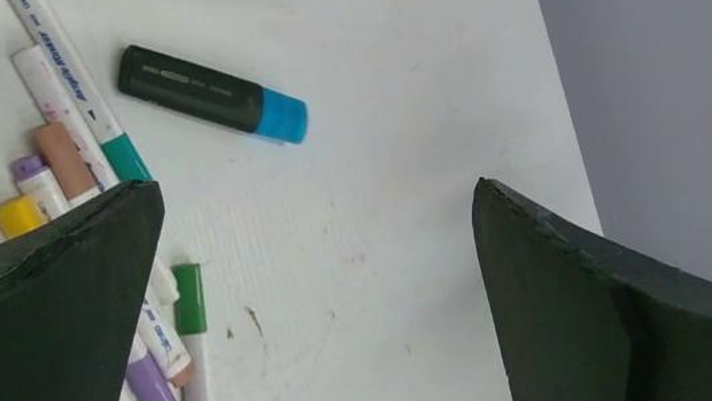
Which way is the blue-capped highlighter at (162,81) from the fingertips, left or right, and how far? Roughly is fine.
left: 7 cm

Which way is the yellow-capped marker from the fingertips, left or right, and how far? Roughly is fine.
left: 11 cm

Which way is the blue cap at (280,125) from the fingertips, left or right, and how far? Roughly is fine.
left: 2 cm

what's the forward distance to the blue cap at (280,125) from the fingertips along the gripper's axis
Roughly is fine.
11 cm

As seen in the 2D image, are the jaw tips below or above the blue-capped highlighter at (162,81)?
below

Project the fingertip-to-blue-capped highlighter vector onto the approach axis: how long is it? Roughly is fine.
10 cm

